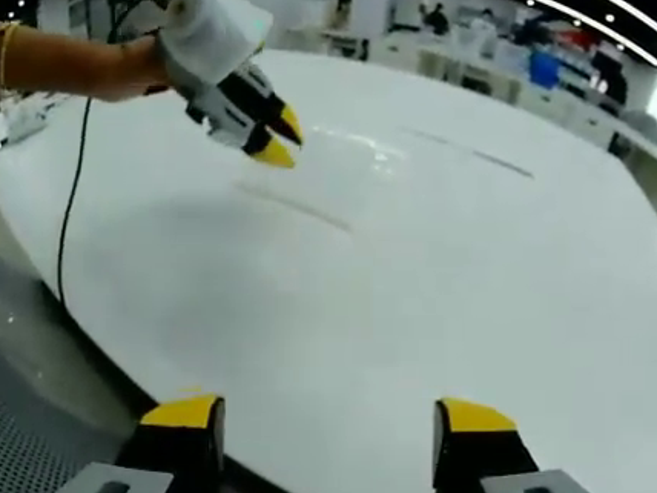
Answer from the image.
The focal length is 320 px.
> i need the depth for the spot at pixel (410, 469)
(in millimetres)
167 mm.
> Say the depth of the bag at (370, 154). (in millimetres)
474 mm.
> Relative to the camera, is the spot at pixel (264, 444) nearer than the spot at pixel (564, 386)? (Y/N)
Y.
